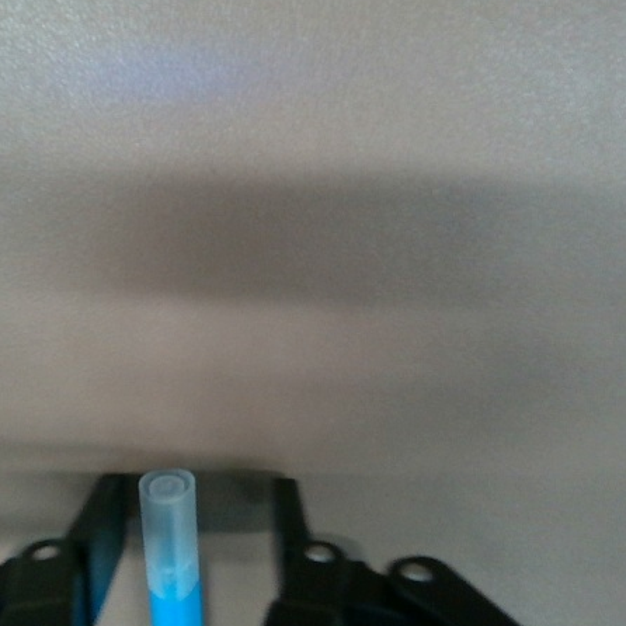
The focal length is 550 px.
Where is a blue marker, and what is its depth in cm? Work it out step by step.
Position in the image: (170, 591)
Endpoints: (145, 560), (199, 557)
Span in the image = √((199 − 145)² + (560 − 557)²) = 54 px
Physical span ≈ 1.5 cm
Depth = focal length × physical span / span in the image = 550 × 1.5 / 54 = 15.3 cm
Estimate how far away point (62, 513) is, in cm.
15.5
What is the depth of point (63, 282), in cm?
13.5
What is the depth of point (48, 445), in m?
0.148
